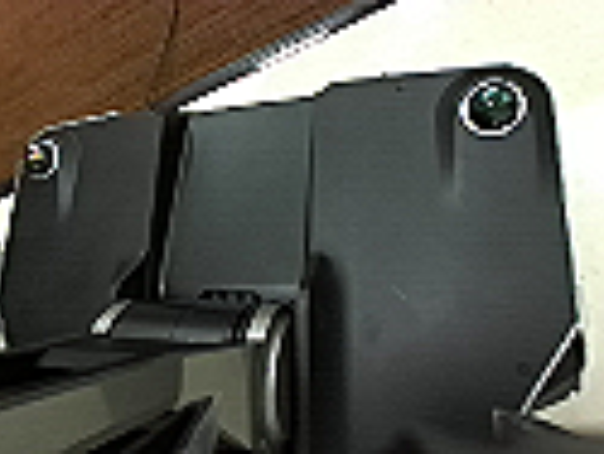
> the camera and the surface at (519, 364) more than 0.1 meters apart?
yes
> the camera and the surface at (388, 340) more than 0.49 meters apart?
no
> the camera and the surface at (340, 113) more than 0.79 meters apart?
no
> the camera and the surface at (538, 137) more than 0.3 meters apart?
yes
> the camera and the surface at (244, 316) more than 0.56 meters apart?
no
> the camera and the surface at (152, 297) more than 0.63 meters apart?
no
